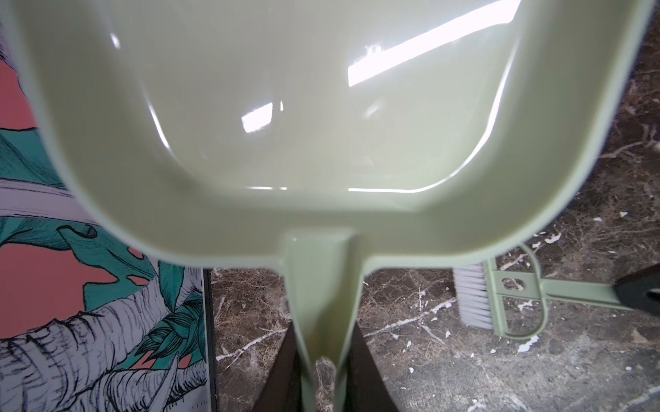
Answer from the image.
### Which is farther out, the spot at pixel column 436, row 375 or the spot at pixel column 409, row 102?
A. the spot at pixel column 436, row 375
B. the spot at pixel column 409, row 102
A.

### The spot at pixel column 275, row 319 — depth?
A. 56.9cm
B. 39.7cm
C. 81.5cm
B.

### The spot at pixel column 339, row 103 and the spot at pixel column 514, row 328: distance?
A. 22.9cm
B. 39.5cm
B.

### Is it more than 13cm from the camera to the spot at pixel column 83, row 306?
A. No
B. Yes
B.

